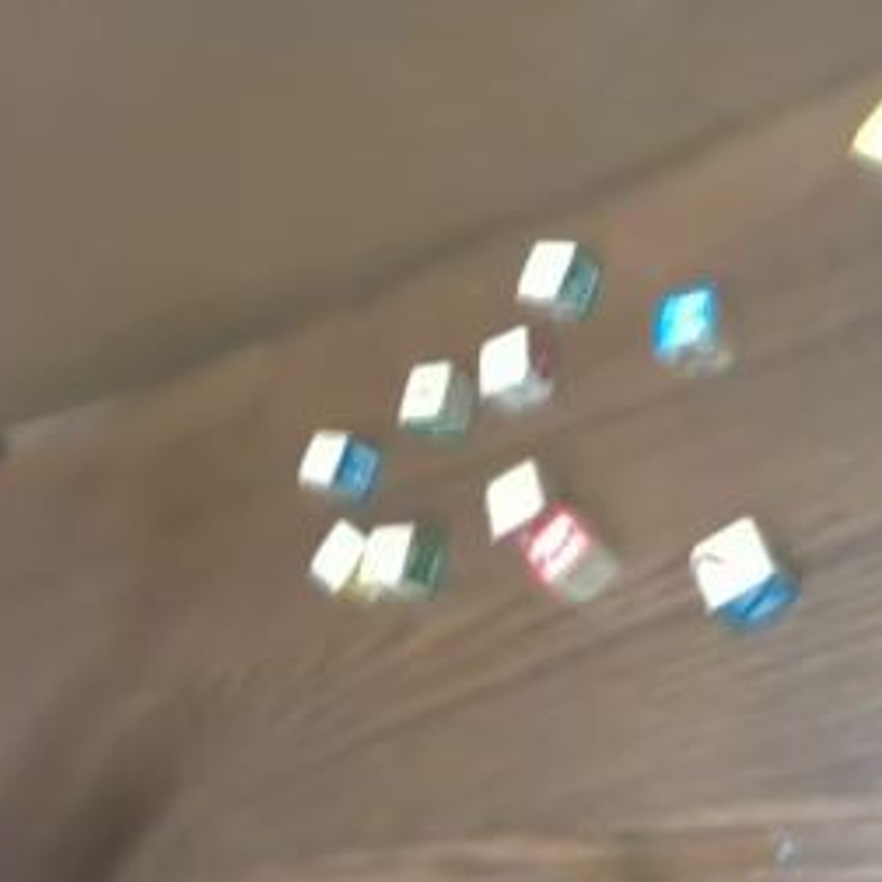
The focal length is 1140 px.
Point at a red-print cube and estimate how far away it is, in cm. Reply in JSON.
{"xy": [565, 554], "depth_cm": 54.7}
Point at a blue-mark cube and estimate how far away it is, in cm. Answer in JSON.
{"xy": [341, 463], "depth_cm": 67.7}
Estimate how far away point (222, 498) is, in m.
0.777
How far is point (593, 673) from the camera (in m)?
0.544
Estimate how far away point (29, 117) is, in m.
0.673
